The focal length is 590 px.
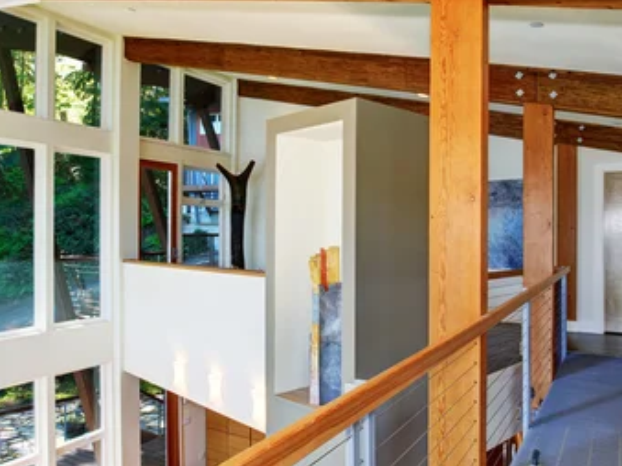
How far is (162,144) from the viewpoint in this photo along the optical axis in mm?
7739

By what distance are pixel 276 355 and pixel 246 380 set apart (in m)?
0.65

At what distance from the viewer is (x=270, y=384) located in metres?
4.79

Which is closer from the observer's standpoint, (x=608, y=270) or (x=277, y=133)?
(x=277, y=133)

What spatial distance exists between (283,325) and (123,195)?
10.5 feet

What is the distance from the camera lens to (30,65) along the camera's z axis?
6.12 metres

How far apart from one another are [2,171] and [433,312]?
4.84 m

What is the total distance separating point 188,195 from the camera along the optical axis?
8.25m

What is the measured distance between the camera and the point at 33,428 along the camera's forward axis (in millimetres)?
6225

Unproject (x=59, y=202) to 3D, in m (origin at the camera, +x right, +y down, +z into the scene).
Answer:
(-2.76, -0.33, 6.44)

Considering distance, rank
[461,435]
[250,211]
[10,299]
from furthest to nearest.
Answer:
[250,211]
[10,299]
[461,435]

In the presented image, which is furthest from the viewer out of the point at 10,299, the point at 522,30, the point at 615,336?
the point at 615,336

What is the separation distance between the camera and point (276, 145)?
15.3ft

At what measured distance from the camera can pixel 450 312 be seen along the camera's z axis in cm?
279

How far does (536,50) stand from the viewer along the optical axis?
4.25 metres

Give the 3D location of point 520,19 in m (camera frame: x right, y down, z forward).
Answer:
(1.28, -1.31, 3.67)

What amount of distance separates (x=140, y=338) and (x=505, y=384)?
396cm

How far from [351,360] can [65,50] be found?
15.8ft

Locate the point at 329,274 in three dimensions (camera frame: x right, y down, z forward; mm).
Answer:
(138, 318, 4558)

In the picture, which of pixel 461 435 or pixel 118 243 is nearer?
pixel 461 435

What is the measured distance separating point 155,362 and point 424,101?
459 cm

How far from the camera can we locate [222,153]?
28.9 ft

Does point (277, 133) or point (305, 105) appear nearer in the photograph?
point (277, 133)
